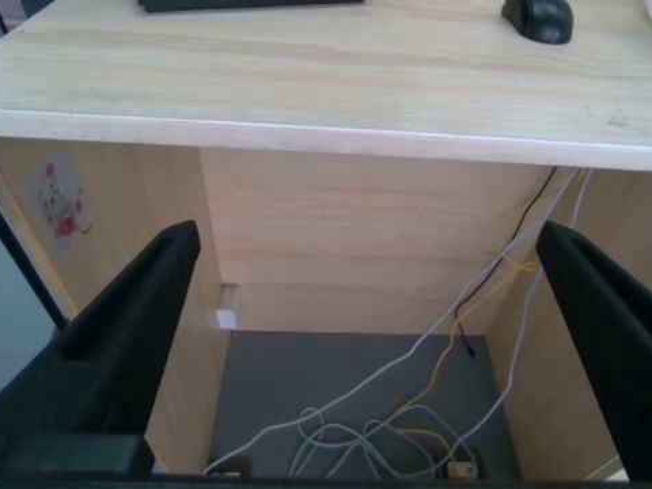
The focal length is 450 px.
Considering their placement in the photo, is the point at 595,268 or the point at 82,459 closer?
the point at 82,459

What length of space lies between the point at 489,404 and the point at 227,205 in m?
0.822

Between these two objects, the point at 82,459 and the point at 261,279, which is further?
the point at 261,279

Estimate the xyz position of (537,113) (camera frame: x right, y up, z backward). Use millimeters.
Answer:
(149, 92, -314)

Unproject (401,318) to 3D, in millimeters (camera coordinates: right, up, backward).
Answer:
(202, -204, -1207)

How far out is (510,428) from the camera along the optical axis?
3.595 feet

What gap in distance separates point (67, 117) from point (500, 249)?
928 millimetres

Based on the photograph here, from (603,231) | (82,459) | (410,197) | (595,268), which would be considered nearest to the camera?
(82,459)

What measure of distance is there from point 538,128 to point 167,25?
31.1cm

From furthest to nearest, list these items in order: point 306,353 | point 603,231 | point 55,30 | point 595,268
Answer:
point 306,353, point 603,231, point 55,30, point 595,268

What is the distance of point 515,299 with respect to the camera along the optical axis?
1.084 metres

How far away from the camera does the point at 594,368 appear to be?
0.104 metres

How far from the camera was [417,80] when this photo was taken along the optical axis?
0.335 meters

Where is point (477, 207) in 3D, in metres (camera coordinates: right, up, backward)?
(0.315, 0.076, -0.928)

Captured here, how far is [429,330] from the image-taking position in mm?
1233

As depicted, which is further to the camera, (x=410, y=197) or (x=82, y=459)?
(x=410, y=197)

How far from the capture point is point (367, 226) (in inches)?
37.96

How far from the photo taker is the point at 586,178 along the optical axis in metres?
0.806

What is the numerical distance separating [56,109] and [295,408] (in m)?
0.947

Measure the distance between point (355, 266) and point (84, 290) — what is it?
64.9 cm

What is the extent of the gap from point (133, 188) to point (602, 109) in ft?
1.613

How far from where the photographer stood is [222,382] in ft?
3.686

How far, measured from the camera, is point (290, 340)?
3.951 ft
